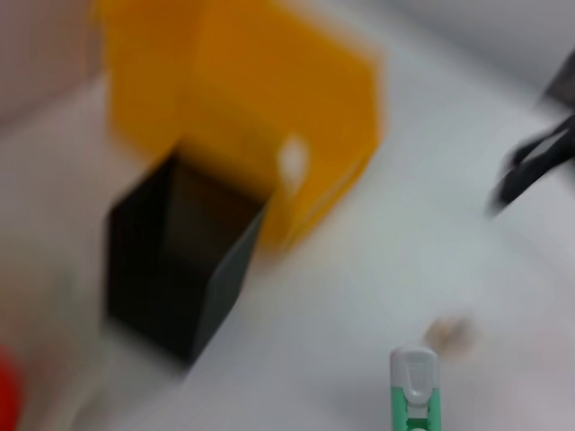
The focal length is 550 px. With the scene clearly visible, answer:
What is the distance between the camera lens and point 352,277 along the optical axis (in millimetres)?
423

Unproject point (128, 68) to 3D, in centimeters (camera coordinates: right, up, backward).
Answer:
(-11.3, 11.1, -40.8)

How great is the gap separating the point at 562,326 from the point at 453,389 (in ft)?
0.39

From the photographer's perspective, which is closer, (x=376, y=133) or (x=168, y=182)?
(x=168, y=182)

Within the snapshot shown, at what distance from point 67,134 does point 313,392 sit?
0.917 feet

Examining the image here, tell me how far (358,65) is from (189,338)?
0.862ft

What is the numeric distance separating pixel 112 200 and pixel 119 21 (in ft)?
0.43

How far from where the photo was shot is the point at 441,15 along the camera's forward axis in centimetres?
65.9

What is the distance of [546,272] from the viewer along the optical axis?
46.6 centimetres

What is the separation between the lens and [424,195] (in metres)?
0.49

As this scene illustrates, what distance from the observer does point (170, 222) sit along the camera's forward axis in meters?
0.32

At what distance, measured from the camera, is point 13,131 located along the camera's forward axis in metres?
0.44

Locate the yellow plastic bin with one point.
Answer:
[270, 108]

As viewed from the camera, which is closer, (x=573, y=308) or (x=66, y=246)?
(x=66, y=246)

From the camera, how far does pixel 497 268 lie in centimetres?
45.7

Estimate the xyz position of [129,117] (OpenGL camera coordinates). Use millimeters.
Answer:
(-119, 80, -433)

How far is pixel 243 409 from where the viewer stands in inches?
13.64

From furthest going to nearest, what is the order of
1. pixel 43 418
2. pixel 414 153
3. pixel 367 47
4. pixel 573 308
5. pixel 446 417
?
1. pixel 367 47
2. pixel 414 153
3. pixel 573 308
4. pixel 446 417
5. pixel 43 418
